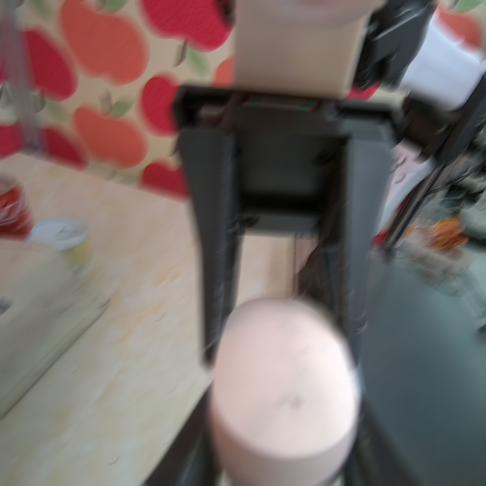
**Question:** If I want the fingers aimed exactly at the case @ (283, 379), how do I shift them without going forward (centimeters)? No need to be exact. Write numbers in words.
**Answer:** right: zero centimetres, then up: three centimetres

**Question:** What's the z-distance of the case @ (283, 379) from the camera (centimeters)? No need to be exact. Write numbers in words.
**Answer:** seven centimetres

